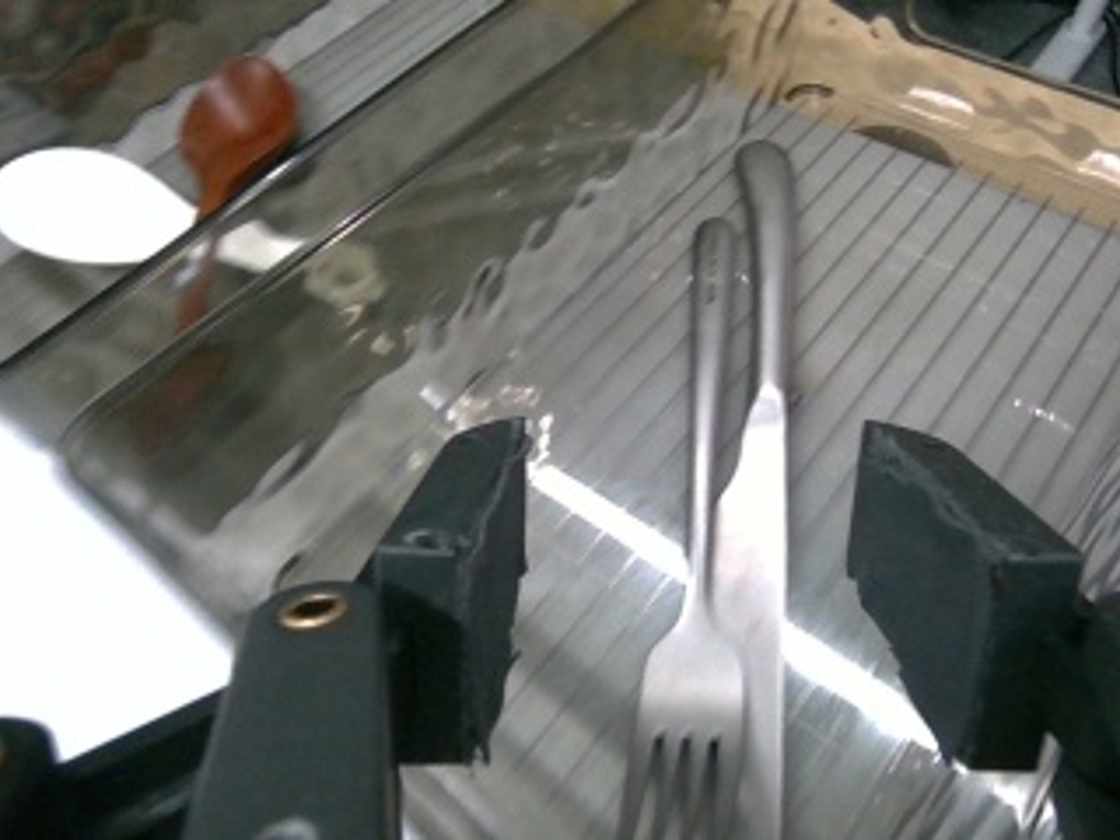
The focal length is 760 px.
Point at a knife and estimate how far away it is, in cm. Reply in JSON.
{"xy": [764, 264], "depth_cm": 23.5}
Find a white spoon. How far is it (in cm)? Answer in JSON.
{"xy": [78, 204], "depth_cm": 25.3}
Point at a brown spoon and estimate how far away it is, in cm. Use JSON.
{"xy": [239, 110], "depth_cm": 27.3}
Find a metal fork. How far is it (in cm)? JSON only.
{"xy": [698, 593], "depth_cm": 18.4}
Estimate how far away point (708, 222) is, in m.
0.25
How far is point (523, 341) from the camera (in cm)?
22.7
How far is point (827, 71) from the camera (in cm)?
27.1
